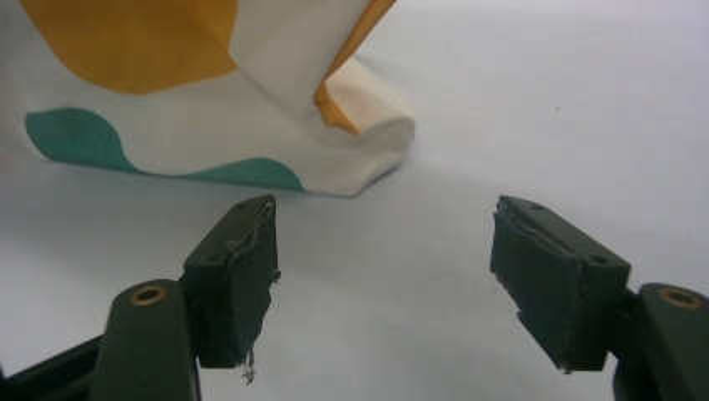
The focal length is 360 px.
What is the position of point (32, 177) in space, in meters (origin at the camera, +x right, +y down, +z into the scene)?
(-0.196, -0.014, 0.220)

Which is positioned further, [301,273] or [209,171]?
[209,171]

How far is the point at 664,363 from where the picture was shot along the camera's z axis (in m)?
0.05

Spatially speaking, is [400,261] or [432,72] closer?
[400,261]

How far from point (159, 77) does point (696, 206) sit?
0.27 metres

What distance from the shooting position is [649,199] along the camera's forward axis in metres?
0.17

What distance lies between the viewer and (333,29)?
0.13 meters

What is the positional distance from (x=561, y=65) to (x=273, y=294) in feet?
0.77

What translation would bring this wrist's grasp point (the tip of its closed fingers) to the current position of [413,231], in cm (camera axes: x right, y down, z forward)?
(2.0, 0.8, 6.2)

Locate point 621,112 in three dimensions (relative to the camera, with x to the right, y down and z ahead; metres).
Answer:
(0.157, -0.051, 0.211)

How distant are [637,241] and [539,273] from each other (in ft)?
0.39

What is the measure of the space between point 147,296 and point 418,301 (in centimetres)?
11.1

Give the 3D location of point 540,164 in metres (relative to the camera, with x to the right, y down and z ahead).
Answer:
(0.100, -0.019, 0.193)

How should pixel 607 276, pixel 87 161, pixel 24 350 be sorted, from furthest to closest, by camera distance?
pixel 87 161
pixel 24 350
pixel 607 276

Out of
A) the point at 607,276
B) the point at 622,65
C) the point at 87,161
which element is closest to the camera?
the point at 607,276

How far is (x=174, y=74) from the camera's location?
0.18m

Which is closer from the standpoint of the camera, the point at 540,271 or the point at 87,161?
the point at 540,271

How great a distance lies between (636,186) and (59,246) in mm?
295

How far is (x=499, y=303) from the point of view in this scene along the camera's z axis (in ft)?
0.49

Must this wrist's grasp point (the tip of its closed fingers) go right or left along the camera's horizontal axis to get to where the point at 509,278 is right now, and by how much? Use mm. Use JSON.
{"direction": "right", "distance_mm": 30}

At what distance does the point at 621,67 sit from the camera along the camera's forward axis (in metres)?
0.24

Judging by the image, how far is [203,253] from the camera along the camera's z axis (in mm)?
71

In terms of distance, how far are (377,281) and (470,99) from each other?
13.8cm

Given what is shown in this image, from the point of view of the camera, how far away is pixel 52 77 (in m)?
0.18

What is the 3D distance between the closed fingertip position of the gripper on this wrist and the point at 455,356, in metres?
0.07

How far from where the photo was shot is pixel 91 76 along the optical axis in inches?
7.00

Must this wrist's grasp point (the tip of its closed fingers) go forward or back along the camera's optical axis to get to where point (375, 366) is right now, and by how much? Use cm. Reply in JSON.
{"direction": "forward", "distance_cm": 2.7}
